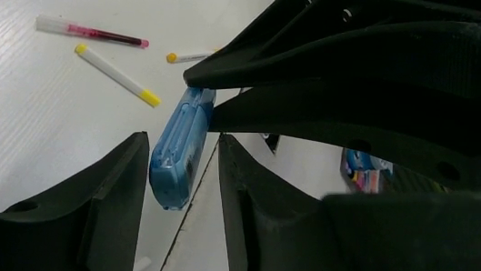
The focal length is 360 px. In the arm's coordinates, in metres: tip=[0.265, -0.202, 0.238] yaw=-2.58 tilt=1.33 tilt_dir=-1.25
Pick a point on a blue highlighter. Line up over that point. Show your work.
Blue highlighter: pixel (183, 137)
Going straight down, the gripper lands at: (180, 141)
Error right in the image ≈ -0.007 m
Error up in the image ≈ -0.002 m
Image right, in the arm's axes = (cos(yaw), sin(yaw)) = (cos(-2.58), sin(-2.58)) = (-0.846, -0.533)
Image up, in the arm's axes = (-sin(yaw), cos(yaw)) = (0.533, -0.846)
Move = error right · image right + error up · image up = -0.007 · (-0.846, -0.533) + (-0.002) · (0.533, -0.846) = (0.005, 0.005) m
Goal = tip + move = (0.265, -0.202) + (0.005, 0.005) = (0.270, -0.197) m
Length of the move = √(0.005² + 0.005²) = 0.007 m
Lined up to begin with (within 0.02 m)? 0.007 < 0.02, so yes
